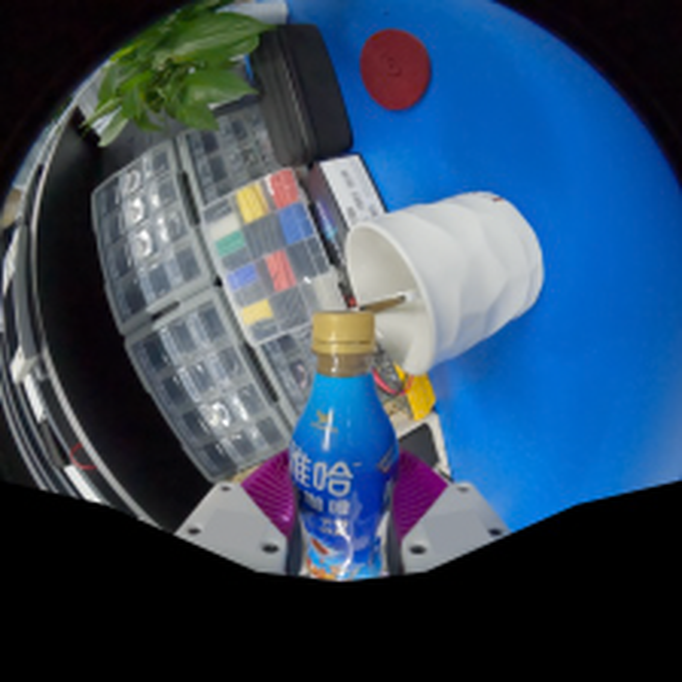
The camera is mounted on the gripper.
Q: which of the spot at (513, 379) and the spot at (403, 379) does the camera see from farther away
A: the spot at (403, 379)
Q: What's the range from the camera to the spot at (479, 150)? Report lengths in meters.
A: 0.116 metres
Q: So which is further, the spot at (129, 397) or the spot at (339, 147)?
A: the spot at (129, 397)
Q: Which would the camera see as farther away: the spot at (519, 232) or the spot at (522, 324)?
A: the spot at (522, 324)
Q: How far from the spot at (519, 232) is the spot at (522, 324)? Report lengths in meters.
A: 0.073 metres
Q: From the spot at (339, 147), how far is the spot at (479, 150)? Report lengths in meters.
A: 0.172 metres
